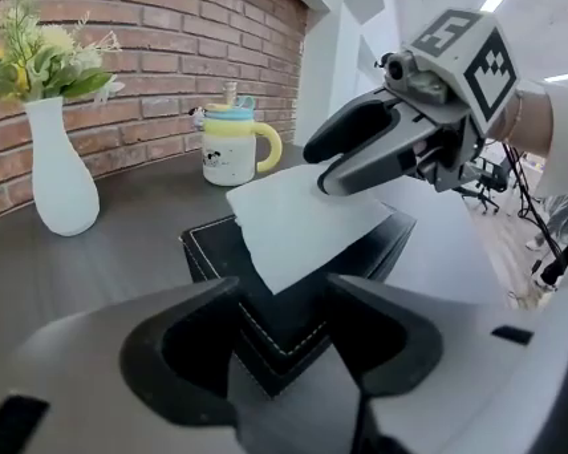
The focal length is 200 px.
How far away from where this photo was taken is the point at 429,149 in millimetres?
135

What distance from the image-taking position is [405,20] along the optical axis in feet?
8.068

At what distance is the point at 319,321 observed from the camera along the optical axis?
0.364 ft

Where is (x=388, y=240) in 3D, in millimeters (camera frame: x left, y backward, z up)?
(-94, -173, -15)

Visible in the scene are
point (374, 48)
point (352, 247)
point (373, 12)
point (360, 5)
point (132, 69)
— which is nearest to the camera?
point (352, 247)

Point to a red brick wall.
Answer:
(120, 17)

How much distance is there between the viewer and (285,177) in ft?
0.541

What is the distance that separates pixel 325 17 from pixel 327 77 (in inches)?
12.86

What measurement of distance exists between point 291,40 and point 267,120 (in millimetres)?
432

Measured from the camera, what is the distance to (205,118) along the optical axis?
0.352 metres

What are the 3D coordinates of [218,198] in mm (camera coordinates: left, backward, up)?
(131, -383, 54)

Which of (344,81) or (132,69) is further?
(344,81)

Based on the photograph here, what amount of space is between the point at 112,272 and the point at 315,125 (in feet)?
3.583

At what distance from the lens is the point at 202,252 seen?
0.465 ft

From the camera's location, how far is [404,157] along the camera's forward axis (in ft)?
0.438

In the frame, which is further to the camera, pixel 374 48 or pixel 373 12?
pixel 374 48

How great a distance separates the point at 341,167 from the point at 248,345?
0.458 feet

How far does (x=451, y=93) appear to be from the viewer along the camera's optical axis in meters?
0.109
